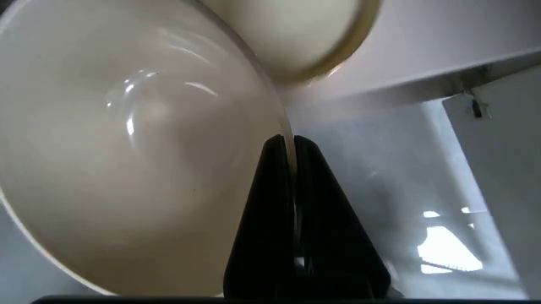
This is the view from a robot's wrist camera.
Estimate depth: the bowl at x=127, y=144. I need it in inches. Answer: 7.5 inches
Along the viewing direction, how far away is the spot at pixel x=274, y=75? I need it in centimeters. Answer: 23.1 centimeters
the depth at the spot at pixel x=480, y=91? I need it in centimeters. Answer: 29.6 centimeters
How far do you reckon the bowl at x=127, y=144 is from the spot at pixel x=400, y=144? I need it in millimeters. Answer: 541 millimeters
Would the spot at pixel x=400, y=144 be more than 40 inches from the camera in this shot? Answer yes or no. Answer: no
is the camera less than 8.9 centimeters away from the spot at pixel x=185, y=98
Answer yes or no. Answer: no
